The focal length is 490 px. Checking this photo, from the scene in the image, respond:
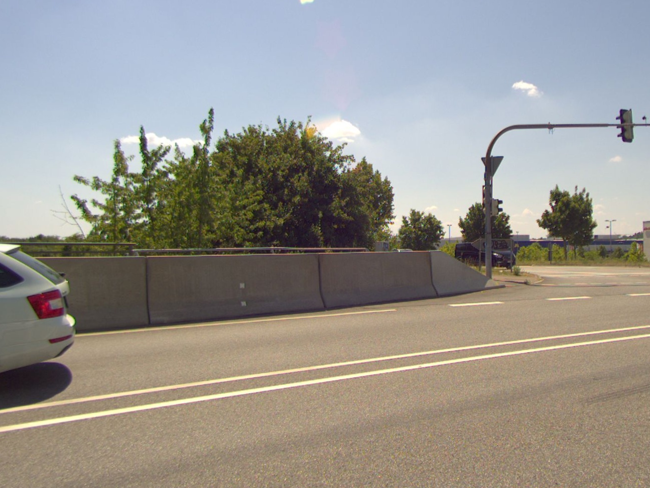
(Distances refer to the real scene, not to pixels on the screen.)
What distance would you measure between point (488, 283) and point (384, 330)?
793 cm

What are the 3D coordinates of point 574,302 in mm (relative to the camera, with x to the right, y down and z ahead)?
(5504, 1244, 10435)

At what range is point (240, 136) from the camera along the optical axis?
20781mm

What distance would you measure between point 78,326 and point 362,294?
22.9 feet

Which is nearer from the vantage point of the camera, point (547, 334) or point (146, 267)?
point (547, 334)

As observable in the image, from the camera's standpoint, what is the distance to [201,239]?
15349 mm

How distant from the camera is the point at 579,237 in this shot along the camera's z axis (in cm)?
5971

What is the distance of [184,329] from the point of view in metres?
7.72

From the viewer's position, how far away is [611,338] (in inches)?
265

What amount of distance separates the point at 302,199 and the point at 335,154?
2.92 m

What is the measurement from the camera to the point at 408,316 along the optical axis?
885 centimetres

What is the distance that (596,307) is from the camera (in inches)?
390

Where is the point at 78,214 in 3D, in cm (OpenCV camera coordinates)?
(-624, -72, 1328)

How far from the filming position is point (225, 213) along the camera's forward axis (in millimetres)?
14513

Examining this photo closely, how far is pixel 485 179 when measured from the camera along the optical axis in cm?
1798

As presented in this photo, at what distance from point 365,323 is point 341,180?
12203 millimetres

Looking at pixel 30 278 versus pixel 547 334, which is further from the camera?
pixel 547 334

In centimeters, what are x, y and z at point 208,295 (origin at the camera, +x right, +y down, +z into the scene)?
(-220, 94, 962)

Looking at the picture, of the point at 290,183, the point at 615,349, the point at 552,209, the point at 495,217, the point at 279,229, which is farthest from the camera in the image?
the point at 495,217

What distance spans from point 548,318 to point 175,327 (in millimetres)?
6394

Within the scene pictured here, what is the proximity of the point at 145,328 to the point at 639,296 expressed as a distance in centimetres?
1110

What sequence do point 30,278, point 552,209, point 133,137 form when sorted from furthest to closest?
1. point 552,209
2. point 133,137
3. point 30,278

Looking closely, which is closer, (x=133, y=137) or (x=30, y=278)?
(x=30, y=278)
